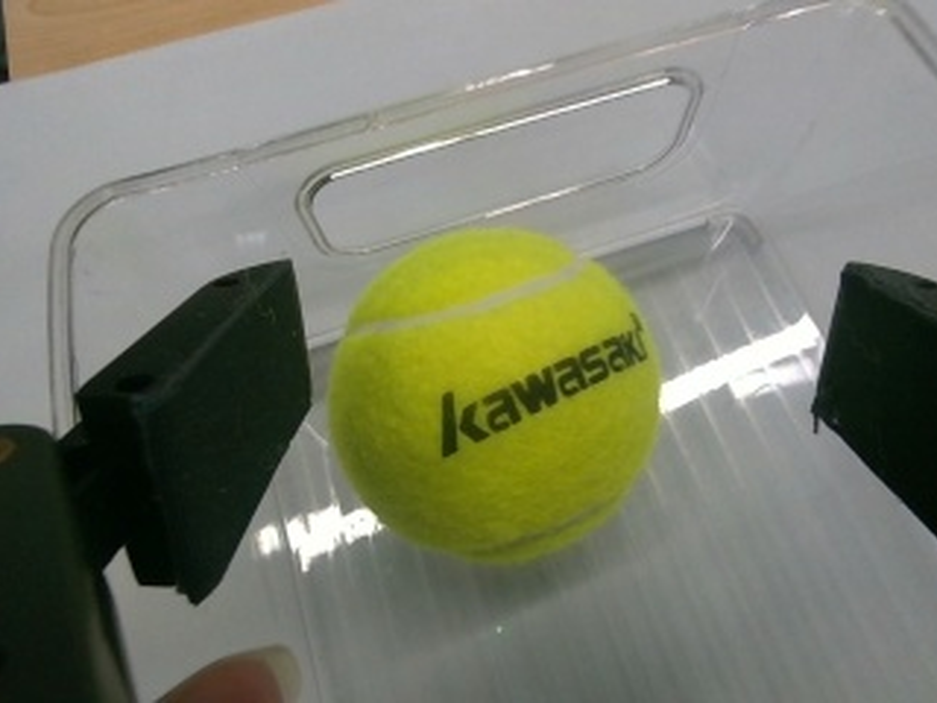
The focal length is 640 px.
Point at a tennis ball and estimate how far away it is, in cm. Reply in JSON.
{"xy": [493, 391], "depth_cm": 10.3}
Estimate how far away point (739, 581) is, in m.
0.146
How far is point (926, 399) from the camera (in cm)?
8.1
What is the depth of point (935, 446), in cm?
8.0
